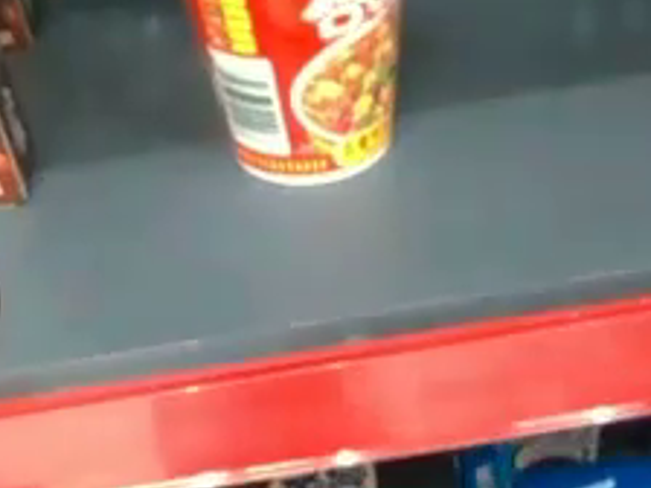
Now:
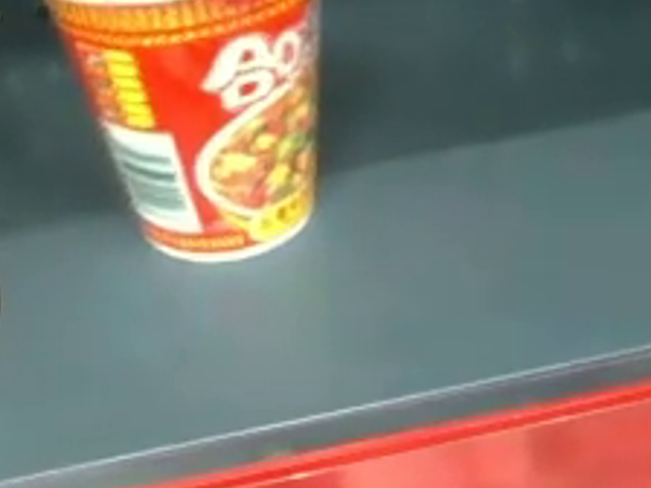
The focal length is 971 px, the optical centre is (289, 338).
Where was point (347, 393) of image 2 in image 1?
[419, 292]
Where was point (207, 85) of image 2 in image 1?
[306, 16]
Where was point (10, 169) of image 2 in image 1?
[114, 106]
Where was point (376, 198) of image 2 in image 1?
[449, 135]
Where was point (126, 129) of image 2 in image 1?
[230, 55]
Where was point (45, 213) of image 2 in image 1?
[146, 142]
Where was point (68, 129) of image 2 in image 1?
[163, 73]
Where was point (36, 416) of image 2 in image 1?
[142, 305]
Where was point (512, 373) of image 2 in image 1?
[569, 279]
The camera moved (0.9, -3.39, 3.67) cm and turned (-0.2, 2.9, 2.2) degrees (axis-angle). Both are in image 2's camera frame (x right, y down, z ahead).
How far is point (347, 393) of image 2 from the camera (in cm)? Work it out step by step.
Match in image 1: (419, 292)
Lens distortion: small
Corrected for the turn = (419, 292) rotated by (0.2, -2.9, -2.2) degrees = (367, 285)
Disparity in y = 285 - 393 = -108 px
Pixels from centre = 285 - 338 = -53 px
Depth = (focal length × move down - pixels from centre × move ahead) / disparity = (971 × (-3.39) - (-53) × 3.67) / (-108) = (-3291.69 - (-194.51)) / (-108) = -3097.18 / (-108) = 28.7 cm
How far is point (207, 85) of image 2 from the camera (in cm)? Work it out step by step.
Match in image 1: (306, 16)
Lens distortion: small
Corrected for the turn = (306, 16) rotated by (0.2, -2.9, -2.2) degrees = (244, 13)
Disparity in y = 13 - 85 = -72 px
Pixels from centre = 13 - 338 = -325 px
Depth = (focal length × move down - pixels from centre × move ahead) / disparity = (971 × (-3.39) - (-325) × 3.67) / (-72) = (-3291.69 - (-1192.75)) / (-72) = -2098.94 / (-72) = 29.2 cm
